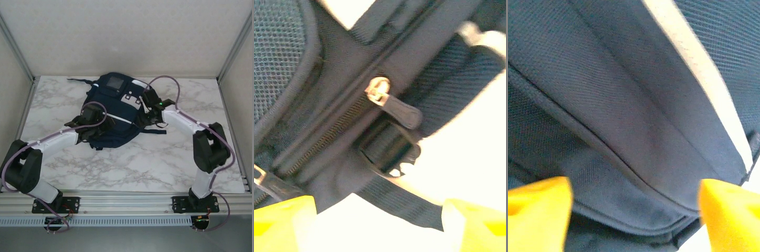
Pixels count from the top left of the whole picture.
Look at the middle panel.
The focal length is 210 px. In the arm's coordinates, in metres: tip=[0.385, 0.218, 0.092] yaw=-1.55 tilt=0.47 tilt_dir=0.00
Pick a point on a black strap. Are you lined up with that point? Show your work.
Black strap: pixel (404, 199)
Going straight down, the gripper lands at: (378, 173)
Error right in the image ≈ 0.022 m
Error up in the image ≈ -0.023 m
Image right, in the arm's axes = (cos(yaw), sin(yaw)) = (cos(-1.55), sin(-1.55)) = (0.021, -1.000)
Image up, in the arm's axes = (-sin(yaw), cos(yaw)) = (1.000, 0.021)
Move = error right * image right + error up * image up = 0.022 * (0.021, -1.000) + (-0.023) * (1.000, 0.021) = (-0.023, -0.022) m
Target = tip + move = (0.385, 0.218) + (-0.023, -0.022) = (0.362, 0.196) m
Distance to move = sqrt((-0.023)^2 + (-0.022)^2) = 0.032 m
Lined up (within 0.02 m)? 0.032 >= 0.02, so no
